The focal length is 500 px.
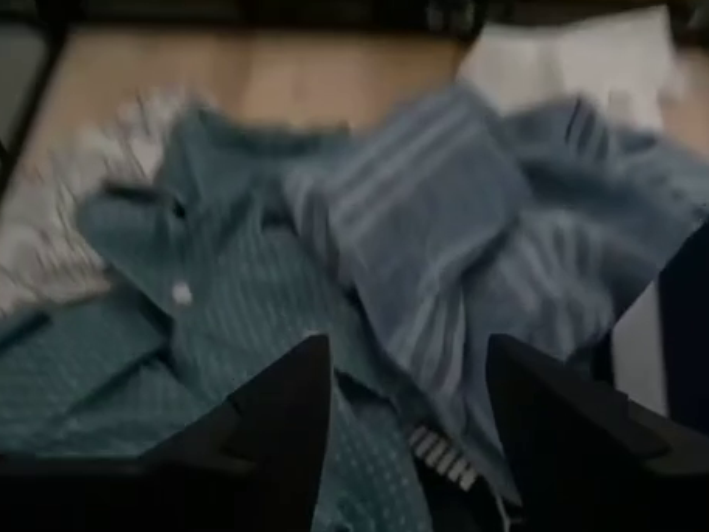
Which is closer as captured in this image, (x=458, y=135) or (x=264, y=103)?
(x=458, y=135)

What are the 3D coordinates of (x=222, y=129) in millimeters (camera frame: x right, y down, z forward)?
(-104, -108, 398)

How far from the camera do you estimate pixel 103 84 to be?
507mm

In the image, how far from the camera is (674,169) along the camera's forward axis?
1.138 feet

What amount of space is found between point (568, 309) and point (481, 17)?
1.183 ft

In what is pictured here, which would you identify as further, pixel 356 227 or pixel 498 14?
pixel 498 14

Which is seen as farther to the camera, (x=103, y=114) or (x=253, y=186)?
(x=103, y=114)

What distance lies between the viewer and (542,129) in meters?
0.368

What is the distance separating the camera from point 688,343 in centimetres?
22.2

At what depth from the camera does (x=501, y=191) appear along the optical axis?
12.98 inches

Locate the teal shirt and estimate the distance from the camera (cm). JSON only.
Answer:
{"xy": [174, 340], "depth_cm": 31.0}

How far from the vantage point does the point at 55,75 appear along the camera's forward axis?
51.2cm

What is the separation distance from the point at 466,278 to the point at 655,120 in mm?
288

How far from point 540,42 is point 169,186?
0.383 metres

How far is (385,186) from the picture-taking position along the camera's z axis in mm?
316

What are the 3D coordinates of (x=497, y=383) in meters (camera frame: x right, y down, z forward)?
(0.028, 0.023, 0.099)

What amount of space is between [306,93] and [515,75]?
0.685 feet

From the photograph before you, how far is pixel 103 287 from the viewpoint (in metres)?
0.361
